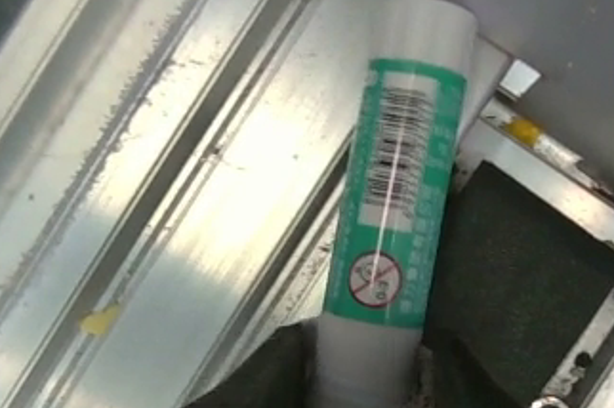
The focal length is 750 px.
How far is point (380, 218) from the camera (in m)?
0.13
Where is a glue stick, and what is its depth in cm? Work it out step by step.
Location: (401, 161)
Endpoints: (341, 210), (439, 226)
Apparent size = √((439 - 341)² + (226 - 210)²) = 99 px
True size ≈ 1.8 cm
Distance = focal length × true size / apparent size = 750 × 1.8 / 99 = 13.6 cm
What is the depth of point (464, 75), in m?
0.14
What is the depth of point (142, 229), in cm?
15.0
